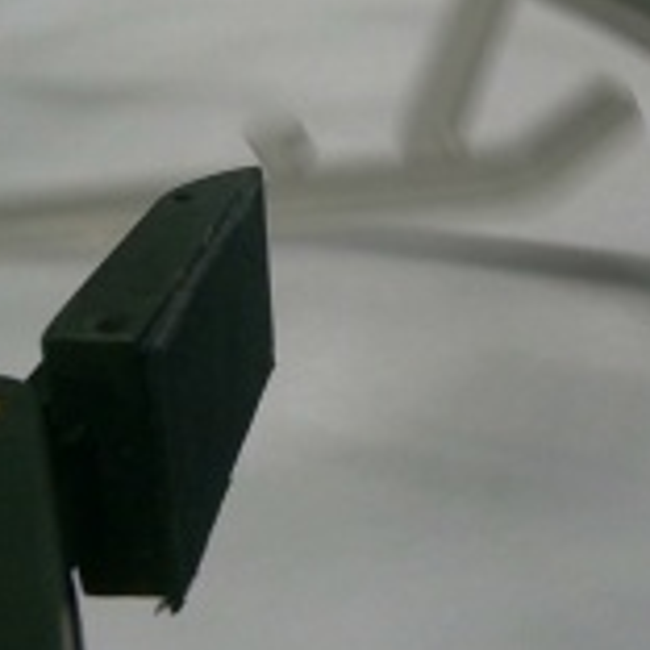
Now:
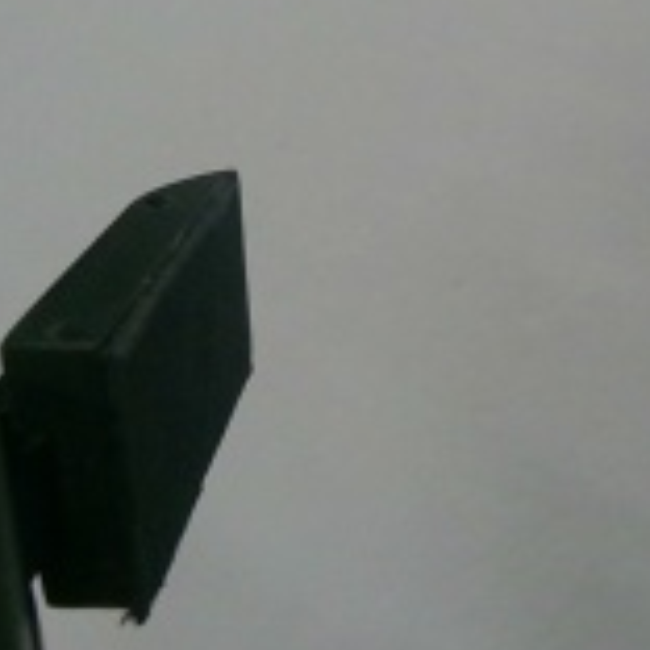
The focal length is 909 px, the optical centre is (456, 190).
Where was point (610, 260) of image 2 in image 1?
[449, 308]
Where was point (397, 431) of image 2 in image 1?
[280, 490]
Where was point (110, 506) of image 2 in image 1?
on the gripper
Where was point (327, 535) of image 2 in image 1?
[224, 594]
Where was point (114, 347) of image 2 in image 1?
on the gripper
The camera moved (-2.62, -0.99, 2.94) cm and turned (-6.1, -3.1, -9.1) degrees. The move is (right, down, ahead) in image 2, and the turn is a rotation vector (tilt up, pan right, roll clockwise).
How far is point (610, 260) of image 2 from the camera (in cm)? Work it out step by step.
In image 1: (449, 308)
Lens distortion: small
With the camera's turn undone = (449, 308) rotated by (6.1, 3.1, 9.1) degrees = (487, 212)
Parallax in x = 487 − 610 = -123 px
Pixels from centre = 487 − 456 = 31 px
Depth = (focal length × move right − pixels from centre × move ahead) ÷ parallax = (909 × (-2.62) − 31 × 2.94) ÷ (-123) = (-2381.58 − 91.14) ÷ (-123) = -2472.72 ÷ (-123) = 20.1 cm
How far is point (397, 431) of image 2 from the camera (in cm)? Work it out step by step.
In image 1: (280, 490)
Lens distortion: small
With the camera's turn undone = (280, 490) rotated by (6.1, 3.1, 9.1) degrees = (298, 358)
Parallax in x = 298 − 397 = -99 px
Pixels from centre = 298 − 456 = -158 px
Depth = (focal length × move right − pixels from centre × move ahead) ÷ parallax = (909 × (-2.62) − (-158) × 2.94) ÷ (-99) = (-2381.58 − (-464.52)) ÷ (-99) = -1917.06 ÷ (-99) = 19.4 cm
